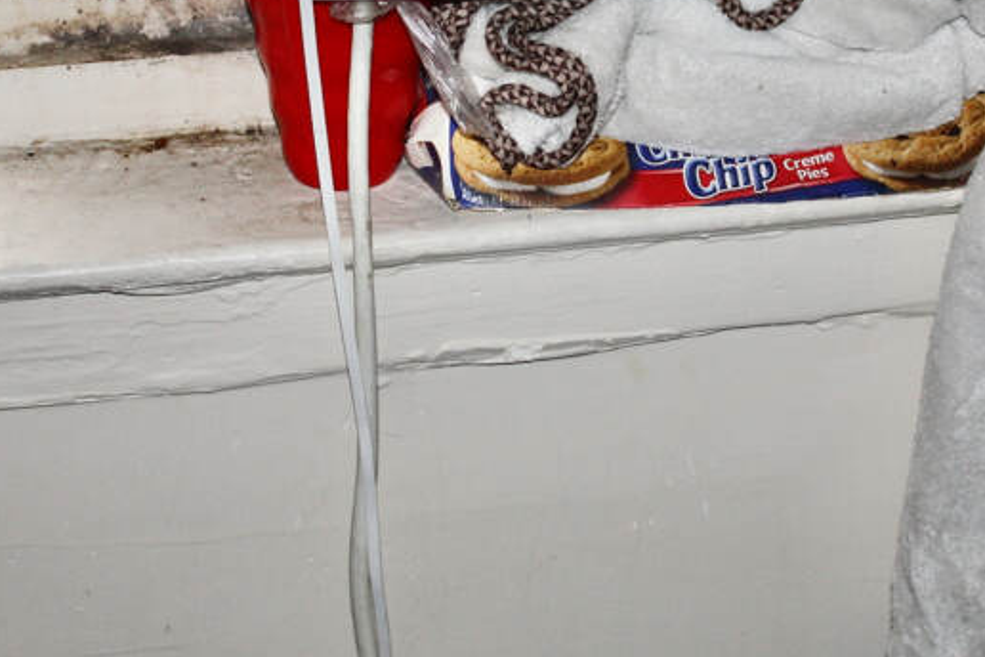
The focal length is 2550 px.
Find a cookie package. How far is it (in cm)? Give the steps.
Position in the image: (701, 170)
Edges: (424, 176), (976, 157)
Size in the image = √((976 − 424)² + (176 − 157)²) = 552 px
Actual size ≈ 25.1 cm
Depth = focal length × actual size / size in the image = 2550 × 25.1 / 552 = 116.0 cm
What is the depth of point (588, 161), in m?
1.14
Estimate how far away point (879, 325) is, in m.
1.21
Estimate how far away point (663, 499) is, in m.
1.23
